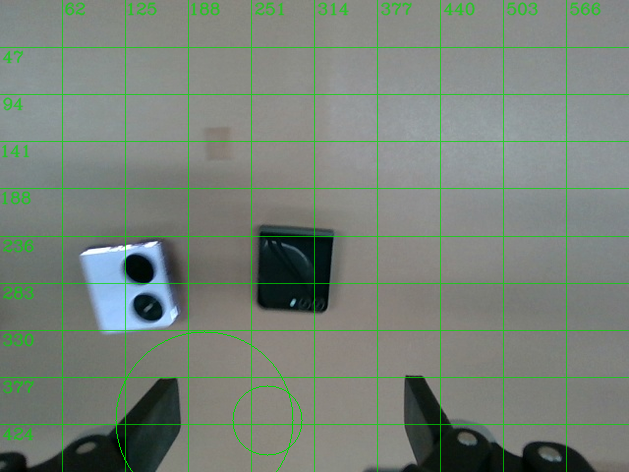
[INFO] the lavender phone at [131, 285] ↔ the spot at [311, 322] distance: 18.1 cm
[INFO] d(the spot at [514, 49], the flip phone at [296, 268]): 28.5 cm
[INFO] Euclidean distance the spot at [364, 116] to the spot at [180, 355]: 30.7 cm
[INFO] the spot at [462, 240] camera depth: 38.2 cm
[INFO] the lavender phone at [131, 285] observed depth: 36.7 cm
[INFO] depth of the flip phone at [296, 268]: 37.4 cm
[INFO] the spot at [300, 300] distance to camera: 38.2 cm
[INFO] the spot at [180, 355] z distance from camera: 40.3 cm
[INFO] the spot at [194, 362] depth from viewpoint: 40.5 cm
